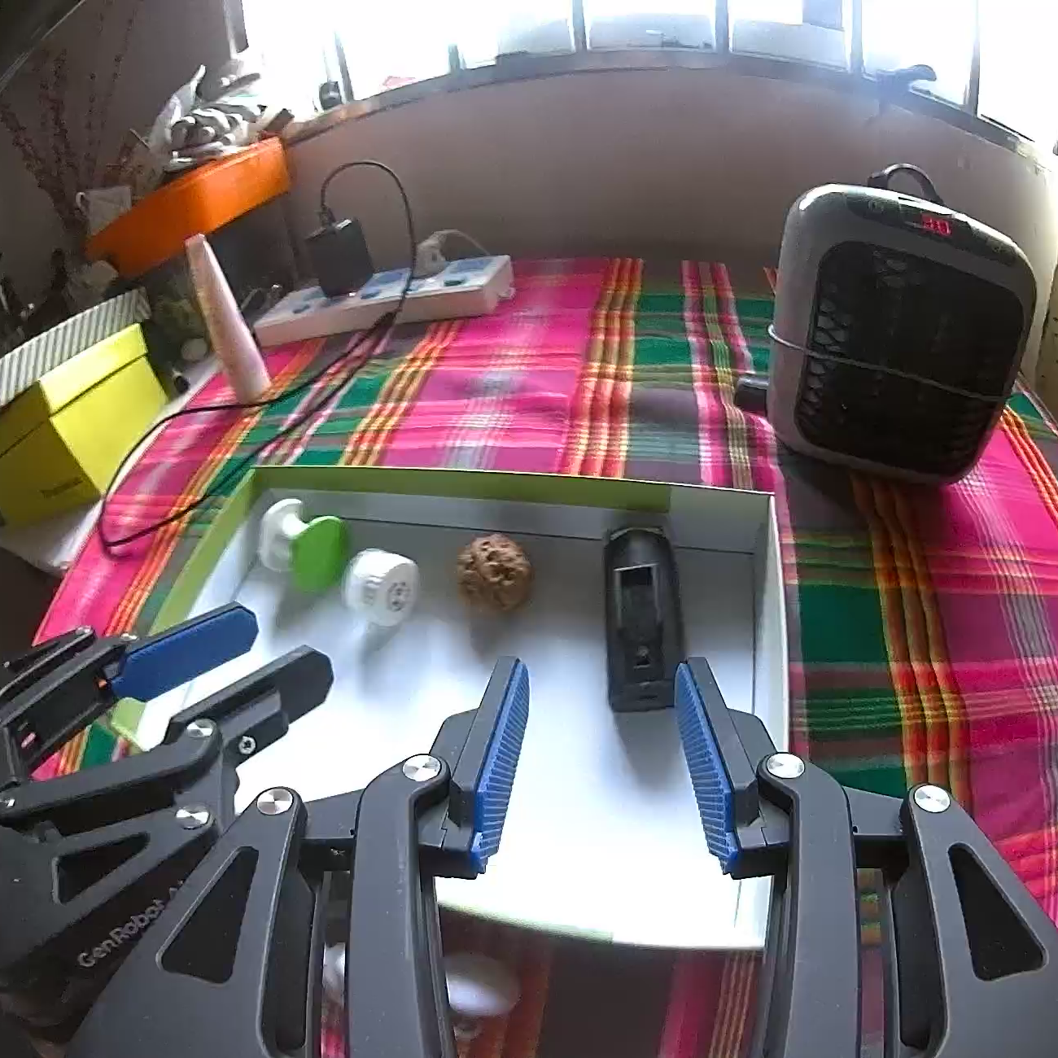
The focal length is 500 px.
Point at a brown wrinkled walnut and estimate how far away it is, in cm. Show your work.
Position in the image: (494, 570)
Endpoints: (456, 563), (531, 578)
Size in pixels = sqrt((531 - 456)**2 + (578 - 563)**2) = 76 px
Actual size ~ 2.9 cm
Depth = focal length * actual size / size in pixels = 500 * 2.9 / 76 = 19.1 cm
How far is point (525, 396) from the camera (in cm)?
27.2
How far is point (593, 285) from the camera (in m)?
0.379
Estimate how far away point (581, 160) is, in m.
0.400
